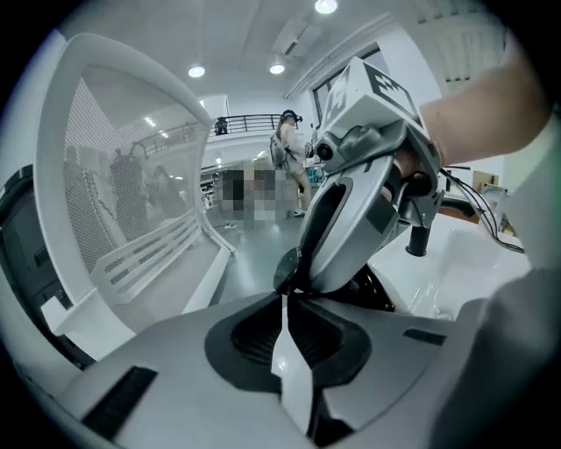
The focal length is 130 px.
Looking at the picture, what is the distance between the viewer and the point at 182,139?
25.0cm

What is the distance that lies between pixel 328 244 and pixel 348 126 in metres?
0.115

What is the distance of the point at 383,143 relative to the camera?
8.1 cm

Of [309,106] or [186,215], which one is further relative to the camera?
[309,106]

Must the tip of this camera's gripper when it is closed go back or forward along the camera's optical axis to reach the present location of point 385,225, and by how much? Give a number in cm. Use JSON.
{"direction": "back", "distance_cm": 2.4}

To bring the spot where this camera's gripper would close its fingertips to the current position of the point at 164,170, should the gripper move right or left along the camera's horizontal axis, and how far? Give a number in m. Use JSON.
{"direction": "left", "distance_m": 0.276}

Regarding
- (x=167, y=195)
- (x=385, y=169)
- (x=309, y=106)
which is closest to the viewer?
(x=385, y=169)

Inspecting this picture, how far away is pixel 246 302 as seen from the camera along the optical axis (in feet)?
0.215

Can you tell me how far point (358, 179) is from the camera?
99mm

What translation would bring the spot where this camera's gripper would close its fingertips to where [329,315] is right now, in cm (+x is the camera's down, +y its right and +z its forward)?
(-1.4, 1.2, -5.9)

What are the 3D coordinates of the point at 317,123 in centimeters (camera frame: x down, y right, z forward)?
(-433.9, 143.0, 466.8)

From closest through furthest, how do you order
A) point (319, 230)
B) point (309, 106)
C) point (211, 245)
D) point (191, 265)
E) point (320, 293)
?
point (320, 293) → point (319, 230) → point (191, 265) → point (211, 245) → point (309, 106)

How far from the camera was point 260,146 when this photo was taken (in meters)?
4.955

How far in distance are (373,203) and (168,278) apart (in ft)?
1.182

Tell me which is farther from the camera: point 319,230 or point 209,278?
point 209,278

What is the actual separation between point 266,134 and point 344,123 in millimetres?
6139

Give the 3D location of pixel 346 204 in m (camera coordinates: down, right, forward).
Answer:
(-0.017, 0.050, 0.098)

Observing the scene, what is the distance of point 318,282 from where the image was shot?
0.095 meters

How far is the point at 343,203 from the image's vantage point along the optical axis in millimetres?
102

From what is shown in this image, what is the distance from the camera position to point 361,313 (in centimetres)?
4.8

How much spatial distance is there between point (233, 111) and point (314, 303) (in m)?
6.589

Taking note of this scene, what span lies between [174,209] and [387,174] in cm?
41.2

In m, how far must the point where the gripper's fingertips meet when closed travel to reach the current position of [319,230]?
0.059

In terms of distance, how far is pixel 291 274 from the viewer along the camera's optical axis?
102 millimetres

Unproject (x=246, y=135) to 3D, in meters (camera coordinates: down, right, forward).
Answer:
(-3.674, -1.488, 4.651)

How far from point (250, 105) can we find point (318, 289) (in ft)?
22.037
